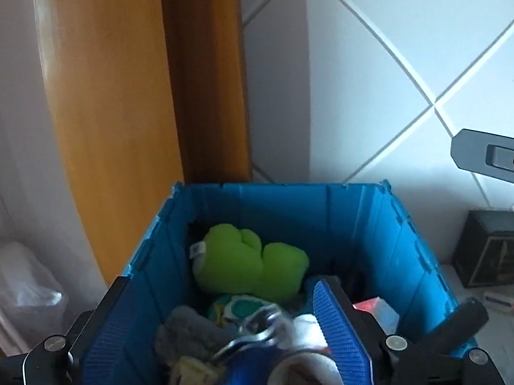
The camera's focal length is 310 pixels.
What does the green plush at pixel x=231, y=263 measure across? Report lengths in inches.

around 4.4 inches

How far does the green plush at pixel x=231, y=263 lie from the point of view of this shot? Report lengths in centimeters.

around 52.7 centimeters

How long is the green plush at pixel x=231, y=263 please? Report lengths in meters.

around 0.205 meters

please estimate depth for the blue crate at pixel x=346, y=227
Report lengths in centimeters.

around 57.0 centimeters

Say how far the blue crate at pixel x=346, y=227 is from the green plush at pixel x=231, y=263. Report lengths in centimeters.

around 23.9 centimeters

